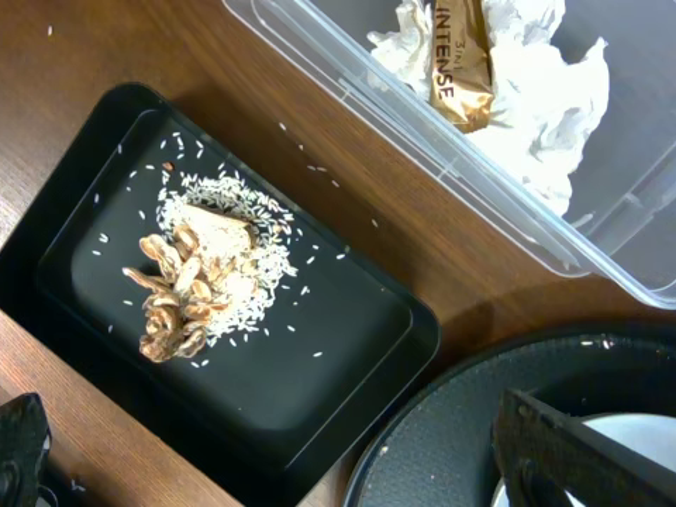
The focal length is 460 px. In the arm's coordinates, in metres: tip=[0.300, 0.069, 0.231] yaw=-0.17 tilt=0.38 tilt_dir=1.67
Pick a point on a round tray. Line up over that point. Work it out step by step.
Round tray: at (634, 368)
Where the gripper would land: (307, 274)
Offset right in the picture ~ 0.225 m
Offset up in the picture ~ -0.060 m
Picture right, in the arm's axes = (cos(yaw), sin(yaw)) = (cos(-0.17), sin(-0.17)) = (0.986, -0.169)
Picture up, in the arm's axes = (-sin(yaw), cos(yaw)) = (0.169, 0.986)
Move = offset right * picture right + offset up * picture up = 0.225 * (0.986, -0.169) + (-0.060) * (0.169, 0.986) = (0.212, -0.097) m
New position = tip + move = (0.300, 0.069) + (0.212, -0.097) = (0.512, -0.028) m
Length of the move = sqrt(0.212**2 + (-0.097)**2) = 0.233 m
Lined up before moving (within 0.02 m)? 0.233 >= 0.02, so no
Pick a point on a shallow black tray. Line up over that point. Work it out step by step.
Shallow black tray: at (262, 414)
Where the gripper would land: (307, 274)
Offset right in the picture ~ -0.032 m
Offset up in the picture ~ -0.109 m
Picture right, in the arm's axes = (cos(yaw), sin(yaw)) = (cos(-0.17), sin(-0.17)) = (0.986, -0.169)
Picture up, in the arm's axes = (-sin(yaw), cos(yaw)) = (0.169, 0.986)
Move = offset right * picture right + offset up * picture up = -0.032 * (0.986, -0.169) + (-0.109) * (0.169, 0.986) = (-0.050, -0.102) m
New position = tip + move = (0.300, 0.069) + (-0.050, -0.102) = (0.250, -0.033) m
Length of the move = sqrt((-0.050)**2 + (-0.102)**2) = 0.114 m
Lined up before moving (within 0.02 m)? 0.114 >= 0.02, so no
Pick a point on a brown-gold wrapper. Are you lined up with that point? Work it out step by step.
Brown-gold wrapper: at (462, 72)
Where the gripper would land: (307, 274)
Offset right in the picture ~ 0.091 m
Offset up in the picture ~ 0.129 m
Picture right, in the arm's axes = (cos(yaw), sin(yaw)) = (cos(-0.17), sin(-0.17)) = (0.986, -0.169)
Picture up, in the arm's axes = (-sin(yaw), cos(yaw)) = (0.169, 0.986)
Move = offset right * picture right + offset up * picture up = 0.091 * (0.986, -0.169) + 0.129 * (0.169, 0.986) = (0.112, 0.112) m
New position = tip + move = (0.300, 0.069) + (0.112, 0.112) = (0.412, 0.181) m
Length of the move = sqrt(0.112**2 + 0.112**2) = 0.158 m
Lined up (within 0.02 m)? 0.158 >= 0.02, so no
